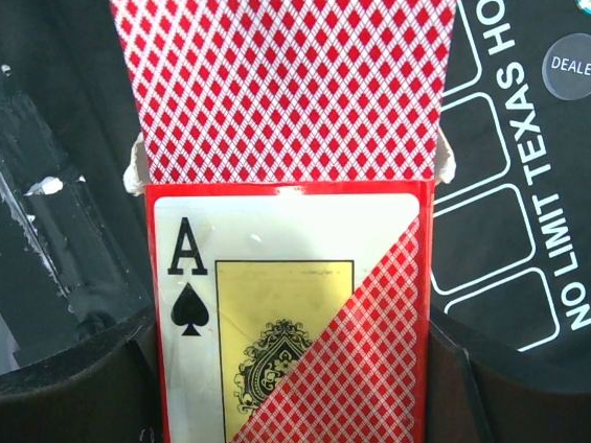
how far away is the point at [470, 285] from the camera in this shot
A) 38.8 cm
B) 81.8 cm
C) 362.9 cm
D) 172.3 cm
A
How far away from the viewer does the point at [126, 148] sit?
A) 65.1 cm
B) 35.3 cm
B
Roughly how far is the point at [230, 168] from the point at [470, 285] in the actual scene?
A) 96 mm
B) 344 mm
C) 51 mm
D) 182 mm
B
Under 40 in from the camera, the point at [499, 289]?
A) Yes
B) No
A
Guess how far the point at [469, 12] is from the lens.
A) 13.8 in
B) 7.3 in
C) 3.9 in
A
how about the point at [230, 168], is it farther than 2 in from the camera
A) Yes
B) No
A
